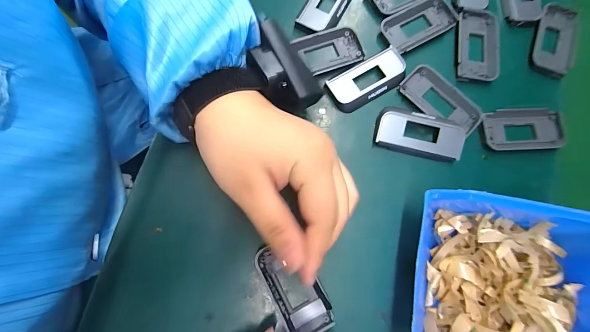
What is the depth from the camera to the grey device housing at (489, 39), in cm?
28.4
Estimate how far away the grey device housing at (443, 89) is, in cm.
26.9
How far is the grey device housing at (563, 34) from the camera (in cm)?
29.4
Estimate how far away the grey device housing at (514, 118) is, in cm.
26.9
